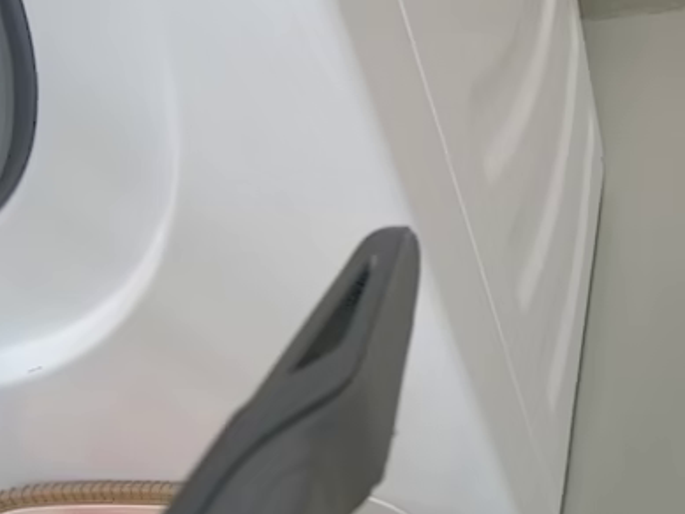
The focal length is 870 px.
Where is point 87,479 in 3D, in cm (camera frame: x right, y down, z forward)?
(-14.7, 13.3, 58.1)

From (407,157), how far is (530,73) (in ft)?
0.792

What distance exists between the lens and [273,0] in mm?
306

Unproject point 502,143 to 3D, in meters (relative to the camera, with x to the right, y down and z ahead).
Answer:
(0.091, -0.064, 0.491)

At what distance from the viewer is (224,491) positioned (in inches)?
3.11

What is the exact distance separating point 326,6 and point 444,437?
244 mm

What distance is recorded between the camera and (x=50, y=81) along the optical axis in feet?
1.287

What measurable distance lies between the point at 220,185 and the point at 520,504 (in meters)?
0.262

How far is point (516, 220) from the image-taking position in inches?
20.28

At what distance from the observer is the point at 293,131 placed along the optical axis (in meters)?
0.342

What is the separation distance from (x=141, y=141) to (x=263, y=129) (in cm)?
6.7

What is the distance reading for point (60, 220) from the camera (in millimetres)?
452

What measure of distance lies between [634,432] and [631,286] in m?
0.160

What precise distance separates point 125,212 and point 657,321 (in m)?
0.463

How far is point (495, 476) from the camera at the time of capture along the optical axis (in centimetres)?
47.2

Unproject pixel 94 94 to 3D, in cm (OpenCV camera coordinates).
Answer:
(-10.0, -6.8, 38.8)

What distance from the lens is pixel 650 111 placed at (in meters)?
0.943

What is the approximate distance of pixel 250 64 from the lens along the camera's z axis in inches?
12.86
